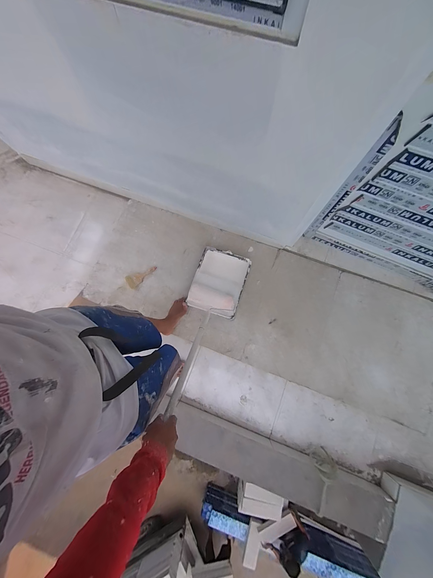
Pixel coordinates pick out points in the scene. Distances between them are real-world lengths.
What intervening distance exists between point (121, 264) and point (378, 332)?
1.515 m

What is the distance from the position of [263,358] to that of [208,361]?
0.297m

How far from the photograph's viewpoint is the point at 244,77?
55.1cm

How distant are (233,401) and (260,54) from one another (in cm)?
129.9

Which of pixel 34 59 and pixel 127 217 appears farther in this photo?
pixel 127 217

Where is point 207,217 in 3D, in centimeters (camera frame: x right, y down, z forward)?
(-5.1, -40.4, 125.7)

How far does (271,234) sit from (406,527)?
58.71 inches

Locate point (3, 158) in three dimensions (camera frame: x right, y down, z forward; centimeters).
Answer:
(-147.0, -89.7, 152.3)

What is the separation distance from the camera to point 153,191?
3.976 ft

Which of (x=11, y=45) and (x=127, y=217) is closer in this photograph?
(x=11, y=45)

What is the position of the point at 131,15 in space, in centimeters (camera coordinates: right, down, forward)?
(-19.2, -61.8, 50.1)

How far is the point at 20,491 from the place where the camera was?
0.234 m

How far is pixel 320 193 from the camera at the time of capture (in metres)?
0.817

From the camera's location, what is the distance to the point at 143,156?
981 mm

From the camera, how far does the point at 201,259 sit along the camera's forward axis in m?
1.258

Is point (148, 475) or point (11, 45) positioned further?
point (11, 45)

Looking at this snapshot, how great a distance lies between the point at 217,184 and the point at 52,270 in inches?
45.07

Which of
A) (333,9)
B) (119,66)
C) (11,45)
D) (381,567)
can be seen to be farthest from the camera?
(381,567)

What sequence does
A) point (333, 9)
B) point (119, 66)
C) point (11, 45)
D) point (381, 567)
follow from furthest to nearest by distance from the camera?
point (381, 567) > point (11, 45) > point (119, 66) > point (333, 9)

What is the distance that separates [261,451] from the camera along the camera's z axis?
3.422ft

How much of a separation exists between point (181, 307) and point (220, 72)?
36.77 inches

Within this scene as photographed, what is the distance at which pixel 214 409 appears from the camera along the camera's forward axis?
1.160 metres

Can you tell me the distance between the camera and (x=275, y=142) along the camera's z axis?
2.275 feet
